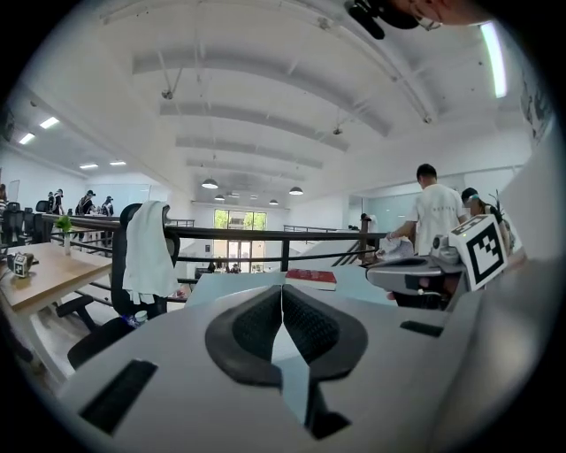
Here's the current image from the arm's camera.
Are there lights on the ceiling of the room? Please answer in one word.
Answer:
Yes
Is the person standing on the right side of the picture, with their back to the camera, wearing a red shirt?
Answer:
No, that person is wearing a white shirt.
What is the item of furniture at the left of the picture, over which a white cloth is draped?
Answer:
A black office chair
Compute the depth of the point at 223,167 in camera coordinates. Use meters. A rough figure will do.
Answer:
5.1 metres.
